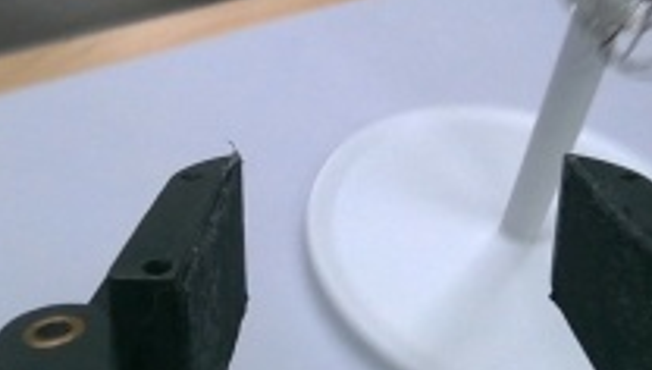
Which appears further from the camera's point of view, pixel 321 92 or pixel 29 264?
pixel 321 92

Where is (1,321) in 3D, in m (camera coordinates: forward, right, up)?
(0.281, -0.134, -0.056)

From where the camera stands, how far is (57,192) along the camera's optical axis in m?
0.342

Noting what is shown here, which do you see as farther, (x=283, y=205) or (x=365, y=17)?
(x=365, y=17)

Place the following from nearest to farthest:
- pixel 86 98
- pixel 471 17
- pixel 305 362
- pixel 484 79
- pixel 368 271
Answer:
pixel 305 362
pixel 368 271
pixel 86 98
pixel 484 79
pixel 471 17

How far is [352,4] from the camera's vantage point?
534mm

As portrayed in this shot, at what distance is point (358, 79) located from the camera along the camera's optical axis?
44.8cm

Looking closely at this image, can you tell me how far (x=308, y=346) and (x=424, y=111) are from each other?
0.183m

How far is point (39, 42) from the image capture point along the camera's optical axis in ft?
5.408

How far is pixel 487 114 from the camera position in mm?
419

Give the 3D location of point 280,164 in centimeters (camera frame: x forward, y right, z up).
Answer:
(37.5, -2.5, 1.1)

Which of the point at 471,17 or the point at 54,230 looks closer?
the point at 54,230

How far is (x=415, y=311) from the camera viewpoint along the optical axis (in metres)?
0.300

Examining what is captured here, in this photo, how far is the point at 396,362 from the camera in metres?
0.279

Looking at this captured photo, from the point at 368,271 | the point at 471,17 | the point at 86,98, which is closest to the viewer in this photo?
the point at 368,271

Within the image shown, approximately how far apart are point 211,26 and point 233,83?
112 millimetres

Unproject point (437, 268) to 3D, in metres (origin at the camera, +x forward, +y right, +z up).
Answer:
(0.320, 0.052, -0.039)

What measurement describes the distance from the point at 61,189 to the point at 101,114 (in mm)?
69

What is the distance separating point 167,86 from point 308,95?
0.089 m

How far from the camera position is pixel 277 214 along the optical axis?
34.4cm

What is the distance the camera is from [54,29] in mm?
1694

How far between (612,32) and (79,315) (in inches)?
8.89

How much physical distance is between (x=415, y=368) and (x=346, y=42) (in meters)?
0.275
